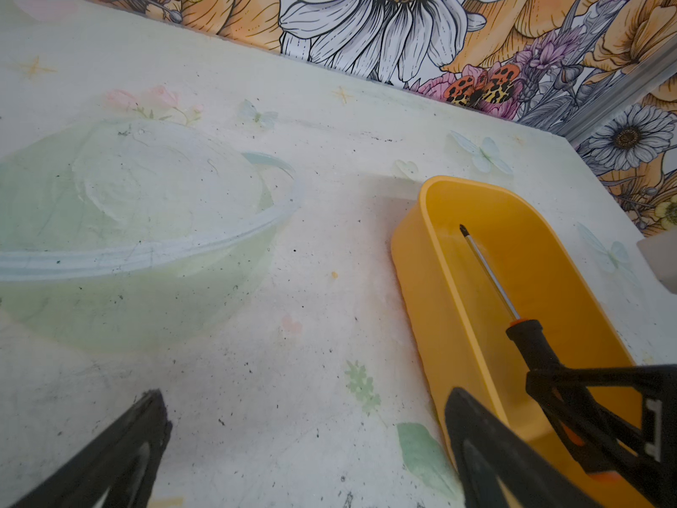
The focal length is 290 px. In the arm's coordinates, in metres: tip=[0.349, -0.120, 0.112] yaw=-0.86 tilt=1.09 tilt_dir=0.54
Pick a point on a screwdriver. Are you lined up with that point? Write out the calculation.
Screwdriver: at (525, 332)
Where the gripper would land, going straight down: (252, 430)
Error right in the picture ~ 0.200 m
Error up in the picture ~ 0.062 m
Picture right, in the arm's axes = (cos(yaw), sin(yaw)) = (cos(-0.86), sin(-0.86)) = (0.652, -0.758)
Picture up, in the arm's axes = (-sin(yaw), cos(yaw)) = (0.758, 0.652)
Move = error right * picture right + error up * picture up = 0.200 * (0.652, -0.758) + 0.062 * (0.758, 0.652) = (0.177, -0.111) m
Target = tip + move = (0.349, -0.120) + (0.177, -0.111) = (0.526, -0.231) m
Distance to move = sqrt(0.177**2 + (-0.111)**2) = 0.209 m
Lined up (within 0.02 m)? 0.209 >= 0.02, so no
